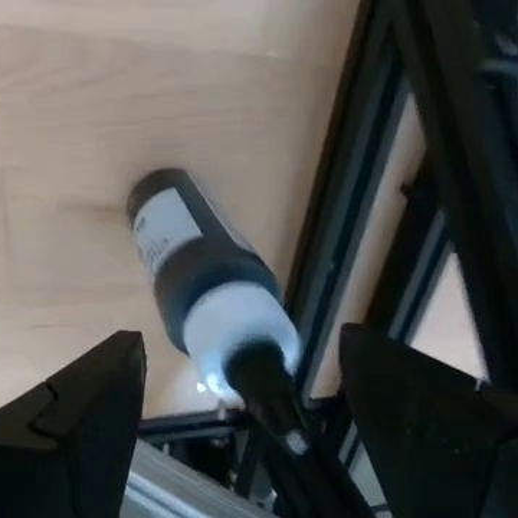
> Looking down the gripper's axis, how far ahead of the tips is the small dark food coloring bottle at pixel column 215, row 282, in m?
roughly 0.03 m
